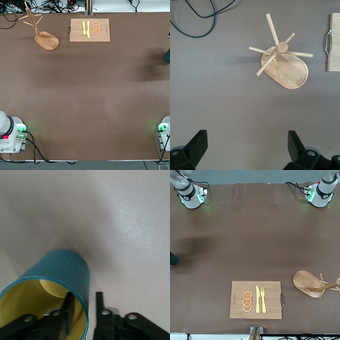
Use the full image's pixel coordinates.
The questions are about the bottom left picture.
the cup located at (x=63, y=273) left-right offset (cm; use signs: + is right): -1.7
